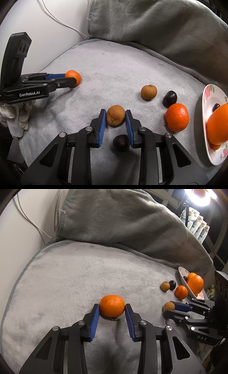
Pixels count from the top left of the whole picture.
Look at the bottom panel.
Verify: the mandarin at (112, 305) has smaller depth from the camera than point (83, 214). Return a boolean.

true

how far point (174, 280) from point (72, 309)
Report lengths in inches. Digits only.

12.2

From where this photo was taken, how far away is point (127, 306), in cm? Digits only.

11.1

